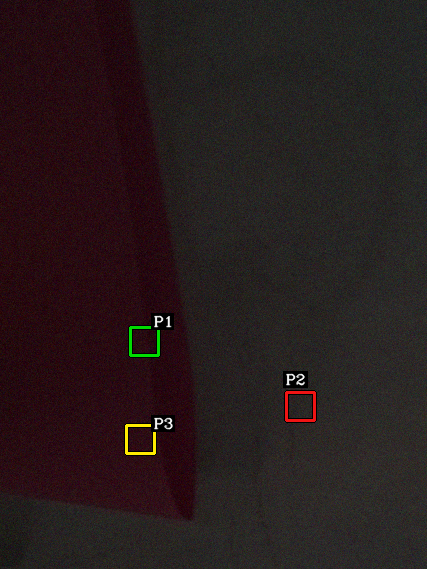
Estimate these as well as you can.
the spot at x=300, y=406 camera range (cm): 9.5
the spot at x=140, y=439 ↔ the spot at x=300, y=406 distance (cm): 2.2
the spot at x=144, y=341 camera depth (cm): 8.8
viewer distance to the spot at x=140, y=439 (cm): 9.6
